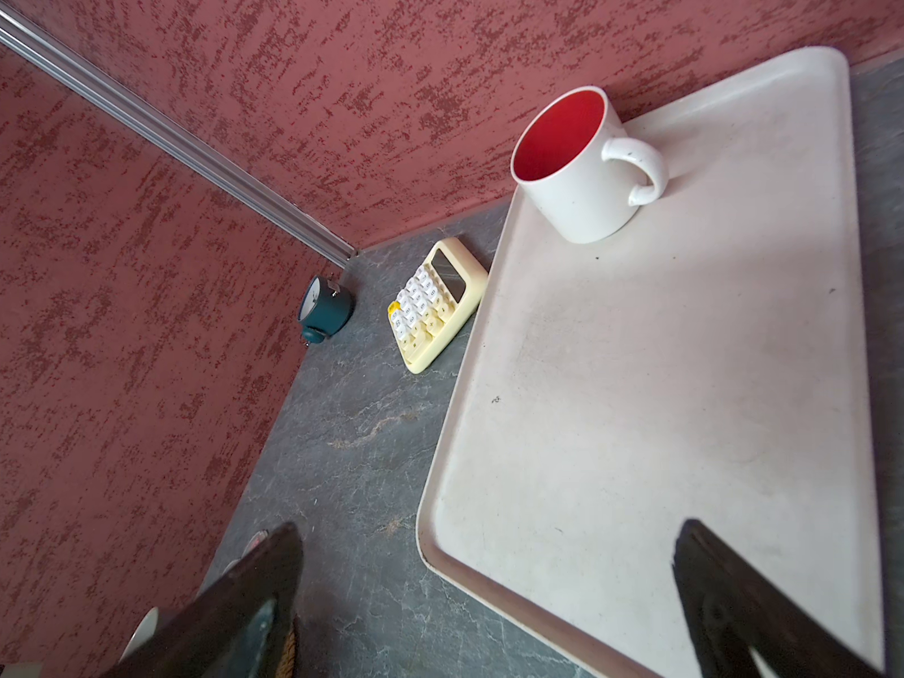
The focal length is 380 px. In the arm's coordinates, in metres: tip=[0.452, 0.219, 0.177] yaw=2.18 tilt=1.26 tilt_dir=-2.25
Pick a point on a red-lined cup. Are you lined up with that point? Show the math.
Red-lined cup: at (581, 168)
Spot straight below the gripper: (689, 600)
Offset right in the picture ≈ 0.033 m (as if seen from straight overhead; perspective puts the point's pixel left of the landing spot)
Offset up in the picture ≈ 0.228 m
Picture right, in the arm's axes = (cos(yaw), sin(yaw)) = (cos(2.18), sin(2.18)) = (-0.572, 0.820)
Picture up, in the arm's axes = (-sin(yaw), cos(yaw)) = (-0.820, -0.572)
Move = offset right * picture right + offset up * picture up = 0.033 * (-0.572, 0.820) + 0.228 * (-0.820, -0.572) = (-0.206, -0.103) m
Target = tip + move = (0.452, 0.219) + (-0.206, -0.103) = (0.246, 0.116) m
Length of the move = sqrt((-0.206)^2 + (-0.103)^2) = 0.230 m
Lined up (within 0.02 m)? 0.230 >= 0.02, so no
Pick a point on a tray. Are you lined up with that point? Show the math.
Tray: at (660, 394)
Spot straight below the gripper: (689, 600)
Offset right in the picture ≈ 0.018 m (as if seen from straight overhead; perspective puts the point's pixel left of the landing spot)
Offset up in the picture ≈ 0.099 m
Picture right, in the arm's axes = (cos(yaw), sin(yaw)) = (cos(2.18), sin(2.18)) = (-0.572, 0.820)
Picture up, in the arm's axes = (-sin(yaw), cos(yaw)) = (-0.820, -0.572)
Move = offset right * picture right + offset up * picture up = 0.018 * (-0.572, 0.820) + 0.099 * (-0.820, -0.572) = (-0.091, -0.042) m
Target = tip + move = (0.452, 0.219) + (-0.091, -0.042) = (0.361, 0.177) m
Length of the move = sqrt((-0.091)^2 + (-0.042)^2) = 0.100 m
Lined up (within 0.02 m)? 0.100 >= 0.02, so no
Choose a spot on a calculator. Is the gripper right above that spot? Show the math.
Calculator: at (434, 304)
Spot straight below the gripper: (689, 600)
Offset right in the picture ≈ -0.170 m
Offset up in the picture ≈ 0.265 m
Picture right, in the arm's axes = (cos(yaw), sin(yaw)) = (cos(2.18), sin(2.18)) = (-0.572, 0.820)
Picture up, in the arm's axes = (-sin(yaw), cos(yaw)) = (-0.820, -0.572)
Move = offset right * picture right + offset up * picture up = -0.170 * (-0.572, 0.820) + 0.265 * (-0.820, -0.572) = (-0.120, -0.291) m
Target = tip + move = (0.452, 0.219) + (-0.120, -0.291) = (0.332, -0.072) m
Length of the move = sqrt((-0.120)^2 + (-0.291)^2) = 0.315 m
Lined up (within 0.02 m)? 0.315 >= 0.02, so no
